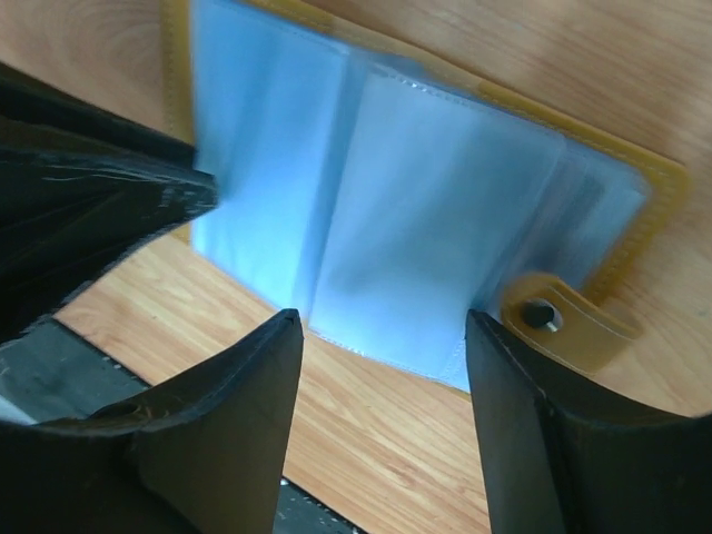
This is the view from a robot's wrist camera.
i need the depth for the spot at (x=204, y=181)
Roughly is fine.
about 6 in

Estimate the distance from the camera to the spot at (x=444, y=251). Roughly is fine.
about 5 in

Guess how far the spot at (x=467, y=338) is from the lens. Roughly is fine.
about 5 in

Depth reading at the spot at (x=5, y=320)? Roughly is fine.
about 5 in

distance from camera to the spot at (x=116, y=176)? Roughly is fine.
about 5 in

